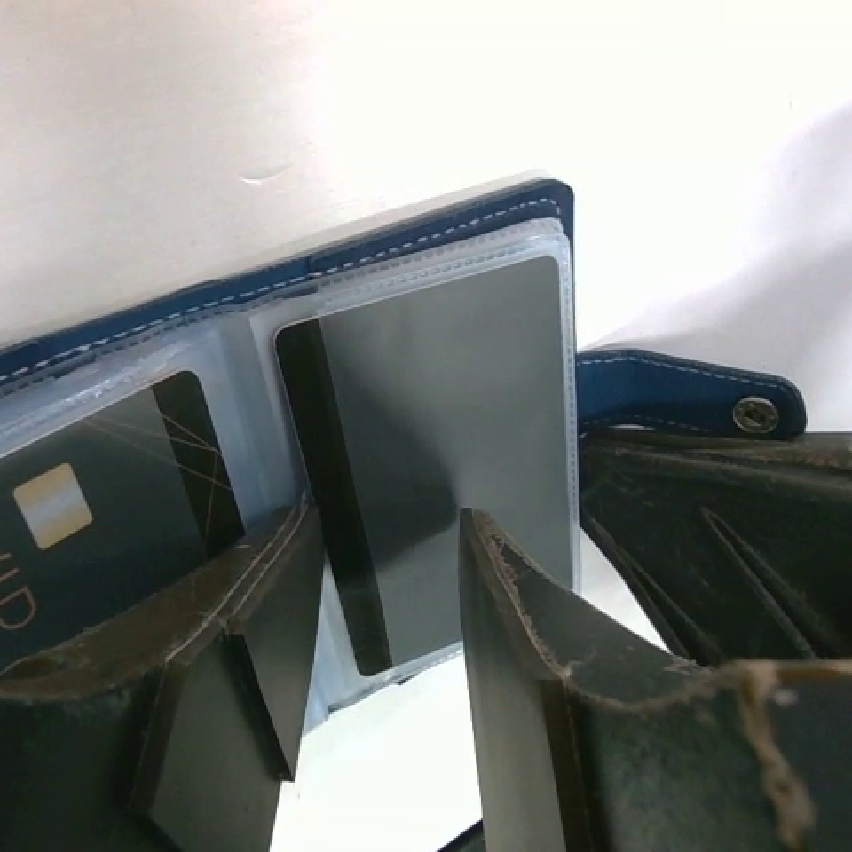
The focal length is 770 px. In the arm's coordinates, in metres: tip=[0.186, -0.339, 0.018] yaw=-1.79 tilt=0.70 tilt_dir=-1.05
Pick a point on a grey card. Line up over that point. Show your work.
Grey card: at (451, 418)
Spot straight below the gripper: (377, 514)
Error right in the picture: about 0.016 m
Error up in the picture: about 0.017 m
Picture right, in the arm's axes = (cos(yaw), sin(yaw)) = (cos(-1.79), sin(-1.79)) = (-0.217, -0.976)
Picture up, in the arm's axes = (-sin(yaw), cos(yaw)) = (0.976, -0.217)
Move = error right * picture right + error up * picture up = 0.016 * (-0.217, -0.976) + 0.017 * (0.976, -0.217) = (0.013, -0.019) m
Target = tip + move = (0.186, -0.339) + (0.013, -0.019) = (0.199, -0.358) m
Length of the move = sqrt(0.013^2 + (-0.019)^2) = 0.023 m
Already lined up (within 0.02 m)? 0.023 >= 0.02, so no
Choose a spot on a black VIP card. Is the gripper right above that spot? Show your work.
Black VIP card: at (27, 535)
Spot straight below the gripper: (377, 514)
Error right in the picture: about -0.061 m
Error up in the picture: about 0.016 m (measured in the arm's xy plane; from this camera angle, the point appears below the landing spot)
Picture right, in the arm's axes = (cos(yaw), sin(yaw)) = (cos(-1.79), sin(-1.79)) = (-0.217, -0.976)
Picture up, in the arm's axes = (-sin(yaw), cos(yaw)) = (0.976, -0.217)
Move = error right * picture right + error up * picture up = -0.061 * (-0.217, -0.976) + 0.016 * (0.976, -0.217) = (0.029, 0.056) m
Target = tip + move = (0.186, -0.339) + (0.029, 0.056) = (0.215, -0.283) m
Length of the move = sqrt(0.029^2 + 0.056^2) = 0.063 m
Lined up (within 0.02 m)? 0.063 >= 0.02, so no
